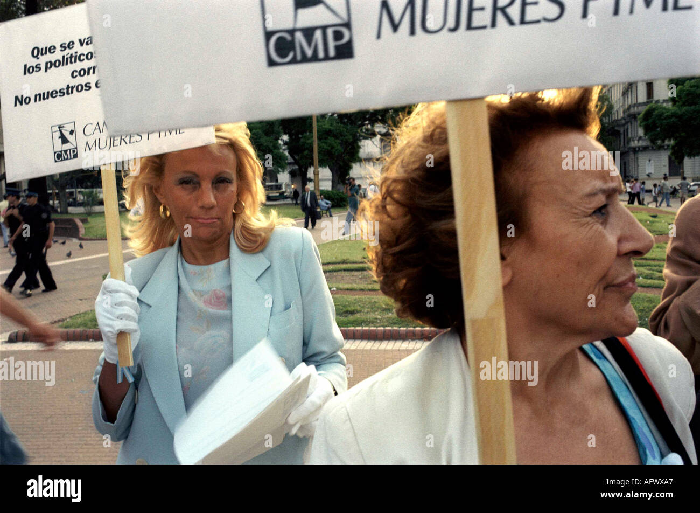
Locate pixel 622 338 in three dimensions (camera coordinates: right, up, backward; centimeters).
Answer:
(74, -22, -174)

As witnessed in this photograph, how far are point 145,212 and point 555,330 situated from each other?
171 centimetres

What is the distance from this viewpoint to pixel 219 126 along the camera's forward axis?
2.44m

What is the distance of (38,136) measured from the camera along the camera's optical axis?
2.33m

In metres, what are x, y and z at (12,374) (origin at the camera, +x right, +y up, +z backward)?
(-4.11, -1.44, -7.80)

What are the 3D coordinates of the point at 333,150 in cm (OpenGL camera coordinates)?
(-111, 694, -4188)

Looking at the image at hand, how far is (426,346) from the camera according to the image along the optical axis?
1.67 metres

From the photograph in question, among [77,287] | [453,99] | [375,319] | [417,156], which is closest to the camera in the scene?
[453,99]

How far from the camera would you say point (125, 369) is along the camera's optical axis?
2141 millimetres

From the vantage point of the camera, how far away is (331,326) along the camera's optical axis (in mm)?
2422

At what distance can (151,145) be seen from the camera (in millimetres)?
2248

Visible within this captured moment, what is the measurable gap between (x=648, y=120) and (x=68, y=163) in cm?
3602

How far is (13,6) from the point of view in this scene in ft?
74.6

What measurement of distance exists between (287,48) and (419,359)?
815 millimetres

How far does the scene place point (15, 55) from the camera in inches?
91.1

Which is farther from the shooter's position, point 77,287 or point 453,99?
point 77,287

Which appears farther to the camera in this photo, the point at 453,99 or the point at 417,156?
the point at 417,156

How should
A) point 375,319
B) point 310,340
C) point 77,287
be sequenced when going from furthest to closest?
1. point 77,287
2. point 375,319
3. point 310,340

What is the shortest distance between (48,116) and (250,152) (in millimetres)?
732

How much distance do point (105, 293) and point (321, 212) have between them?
2489 centimetres

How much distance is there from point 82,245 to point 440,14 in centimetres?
2126

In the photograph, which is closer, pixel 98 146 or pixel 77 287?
pixel 98 146

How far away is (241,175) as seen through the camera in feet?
8.45
